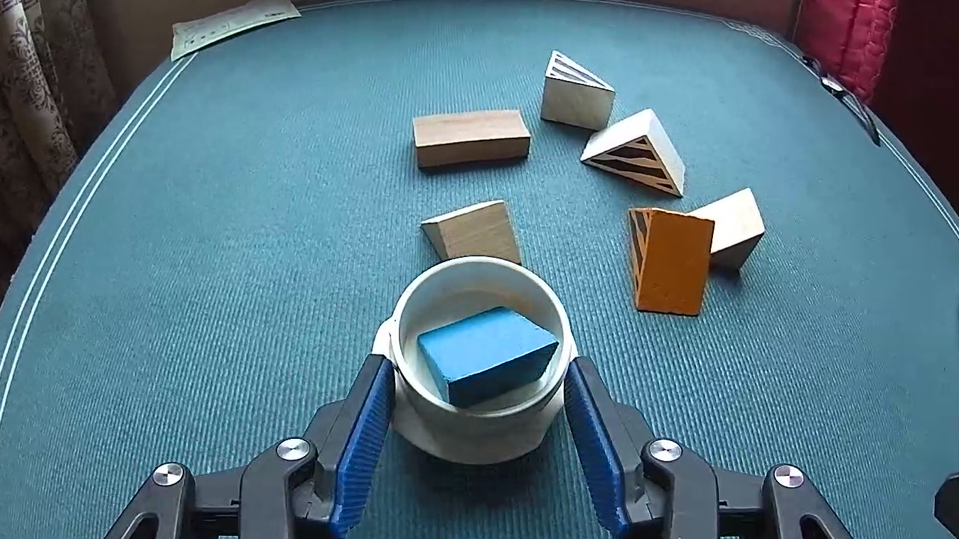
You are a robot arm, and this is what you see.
Input: To stop the pale wooden block located at 739,225 from being pushed sideways into the plain wooden wedge, which side of the pale wooden block located at 739,225 should a stopper go on, left or right, as the camera sees it?
Output: Left.
Input: Scanning upward from the bottom edge of the image, which of the plain wooden rectangular block located at 473,138 or the white round plastic cup do you hit first?
Output: The white round plastic cup.
Input: Ranking the objects by how close they appear to the image's bottom edge, closest first, does the plain wooden wedge rank above the blue painted wooden block located at 487,353?
Output: No.
Input: If the items were numbered upward starting from the bottom of the picture, which of the plain wooden rectangular block located at 473,138 or the plain wooden wedge gets the smaller number?
Output: The plain wooden wedge.
Input: Which half of the photo should I crop off to remove the pale wooden block located at 739,225, right or left?
Output: Right.
Input: Suppose a haze effect is added that grows stronger toward the bottom of the picture; which of the pale wooden block located at 739,225 or the blue painted wooden block located at 487,353 looks hazier?
Output: The blue painted wooden block.
